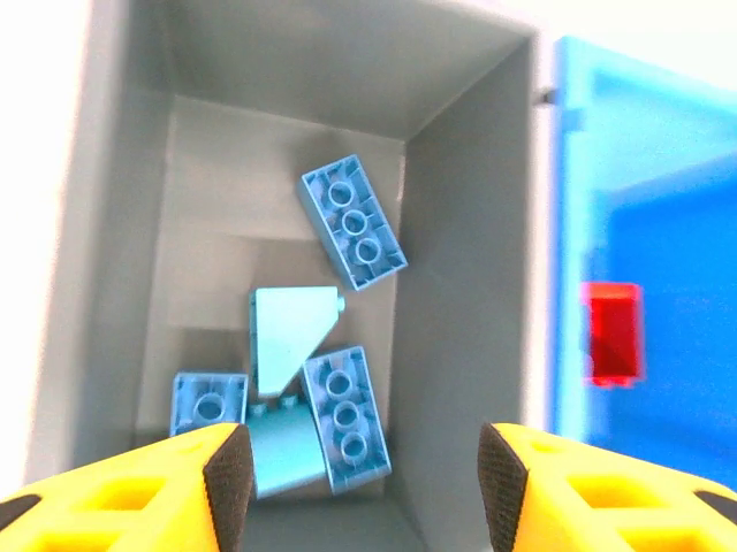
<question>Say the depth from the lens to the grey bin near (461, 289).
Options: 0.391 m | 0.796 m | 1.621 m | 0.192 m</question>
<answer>0.192 m</answer>
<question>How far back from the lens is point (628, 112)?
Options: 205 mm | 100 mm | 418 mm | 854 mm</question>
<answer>205 mm</answer>
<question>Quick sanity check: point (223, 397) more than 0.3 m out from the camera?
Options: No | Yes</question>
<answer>No</answer>
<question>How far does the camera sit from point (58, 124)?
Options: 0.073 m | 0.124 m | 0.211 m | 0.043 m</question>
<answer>0.211 m</answer>
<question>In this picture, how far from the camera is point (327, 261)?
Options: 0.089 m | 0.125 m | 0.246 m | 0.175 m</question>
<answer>0.246 m</answer>
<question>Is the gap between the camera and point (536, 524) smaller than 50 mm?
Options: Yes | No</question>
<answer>No</answer>
